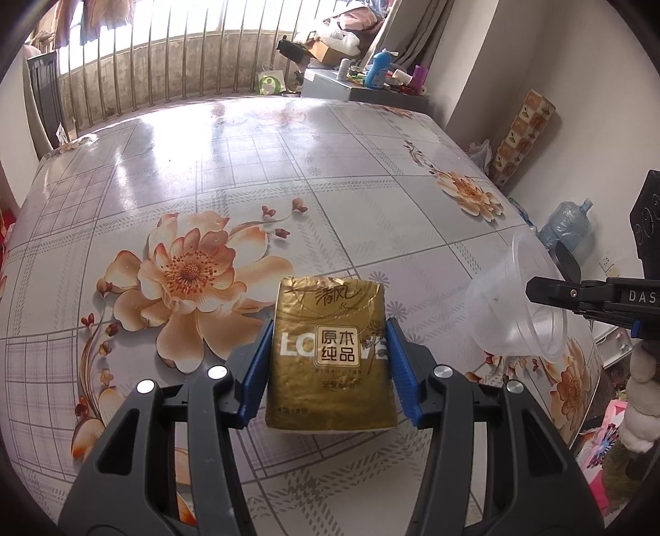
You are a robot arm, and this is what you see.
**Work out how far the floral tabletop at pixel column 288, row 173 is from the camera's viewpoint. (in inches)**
That's 8.6 inches.

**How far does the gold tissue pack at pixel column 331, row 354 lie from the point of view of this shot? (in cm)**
Roughly 9.8 centimetres from the viewpoint.

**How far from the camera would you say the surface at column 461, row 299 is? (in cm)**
17.1 centimetres, roughly.

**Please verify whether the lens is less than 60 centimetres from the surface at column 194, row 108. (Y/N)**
Y

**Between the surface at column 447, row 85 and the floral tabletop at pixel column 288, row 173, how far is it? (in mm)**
That's roughly 1365 millimetres.

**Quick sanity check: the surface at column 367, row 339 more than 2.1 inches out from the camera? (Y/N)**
Y

